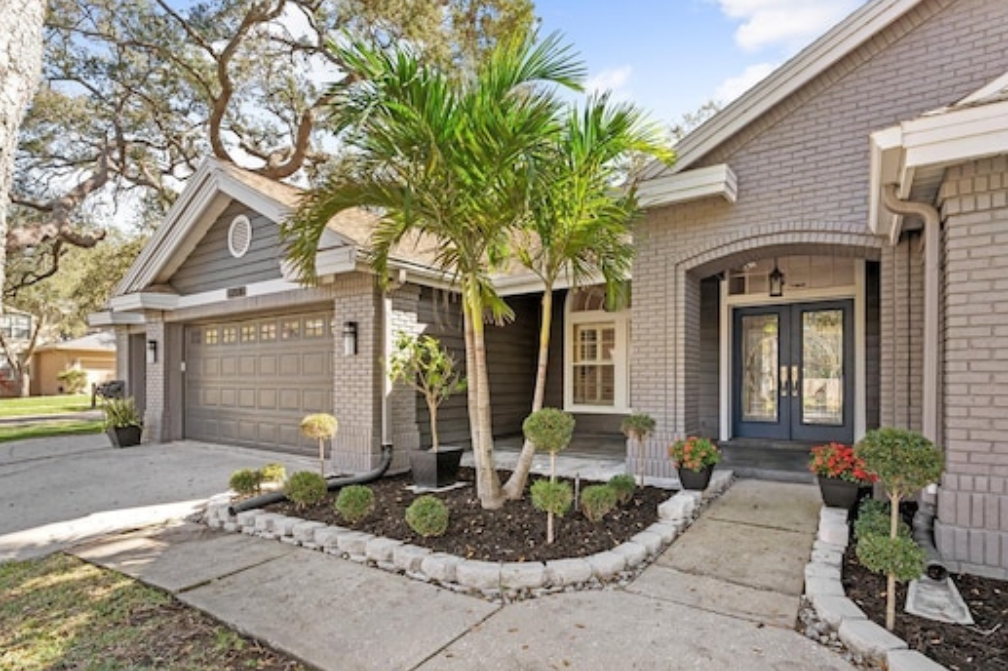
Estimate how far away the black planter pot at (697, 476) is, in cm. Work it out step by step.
Opposite edges: (676, 468), (714, 468)
True span ≈ 38.5 cm
Span in pixels = 714 - 676 = 38 px
Focal length ≈ 530 px
Depth = focal length × true span / span in pixels = 530 × 38.5 / 38 = 537.0 cm
